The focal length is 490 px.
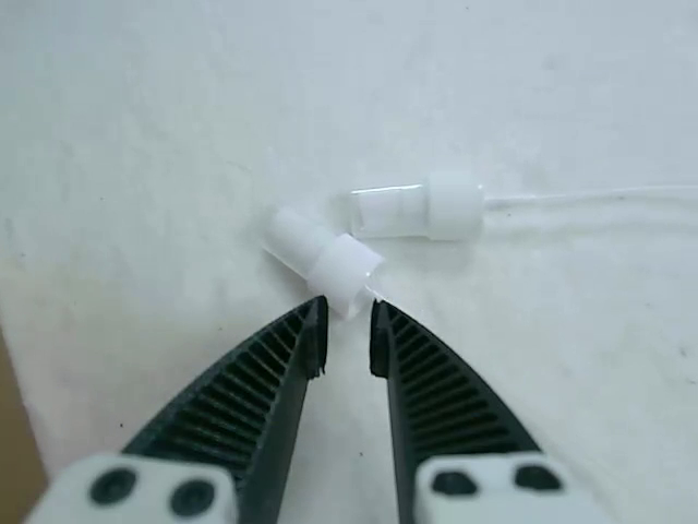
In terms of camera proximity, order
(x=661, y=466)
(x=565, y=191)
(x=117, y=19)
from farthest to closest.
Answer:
(x=117, y=19) → (x=565, y=191) → (x=661, y=466)

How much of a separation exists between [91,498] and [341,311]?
0.09 meters

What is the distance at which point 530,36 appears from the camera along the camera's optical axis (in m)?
0.19

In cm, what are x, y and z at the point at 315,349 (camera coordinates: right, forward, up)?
(-1.1, 12.7, -2.3)

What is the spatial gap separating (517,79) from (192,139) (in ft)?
0.42

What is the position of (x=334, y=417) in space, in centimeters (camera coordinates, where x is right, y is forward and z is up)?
(-0.8, 15.7, -4.9)

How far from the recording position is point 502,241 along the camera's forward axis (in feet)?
0.55

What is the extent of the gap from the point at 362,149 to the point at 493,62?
6.1cm

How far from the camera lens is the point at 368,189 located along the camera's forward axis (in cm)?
17.9

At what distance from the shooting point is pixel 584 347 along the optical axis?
15.6 centimetres

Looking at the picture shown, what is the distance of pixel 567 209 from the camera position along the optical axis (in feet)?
0.56

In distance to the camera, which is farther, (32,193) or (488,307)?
(32,193)

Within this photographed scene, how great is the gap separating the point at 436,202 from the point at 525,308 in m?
0.05

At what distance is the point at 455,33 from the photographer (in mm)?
196

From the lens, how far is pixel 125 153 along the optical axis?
0.20 m

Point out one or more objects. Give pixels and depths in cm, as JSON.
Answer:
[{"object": "box", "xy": [8, 436], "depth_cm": 15.8}, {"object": "table", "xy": [131, 132], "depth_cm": 19.7}]

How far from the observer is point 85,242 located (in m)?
0.18
